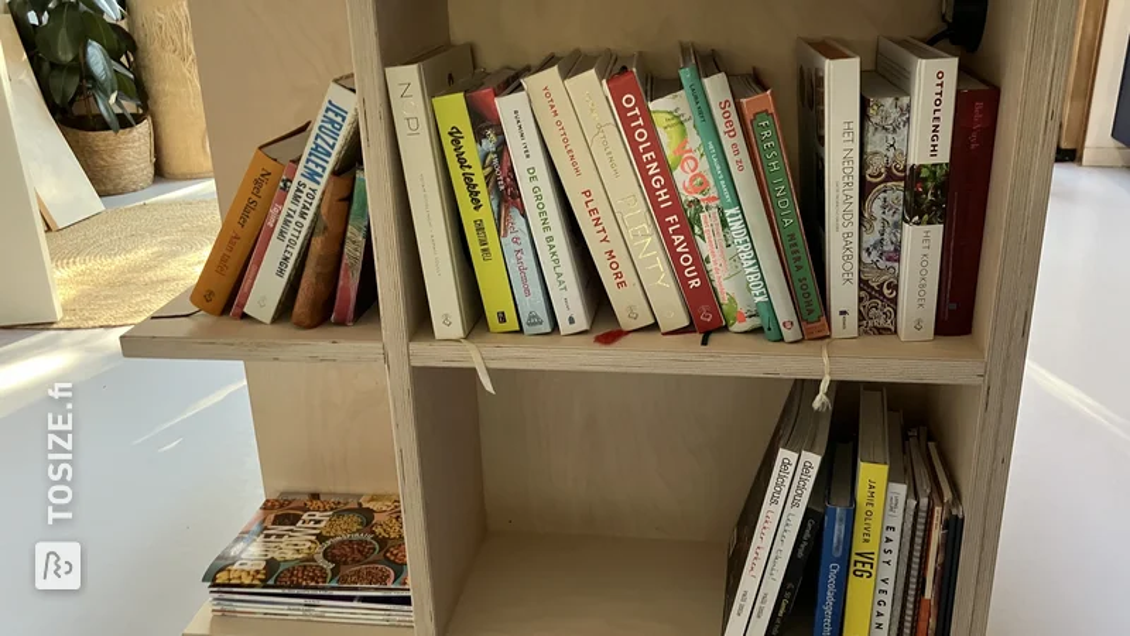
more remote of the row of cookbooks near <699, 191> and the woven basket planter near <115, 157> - The woven basket planter.
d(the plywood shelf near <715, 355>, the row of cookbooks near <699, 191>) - 0.14 m.
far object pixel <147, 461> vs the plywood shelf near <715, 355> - Pixel <147, 461>.
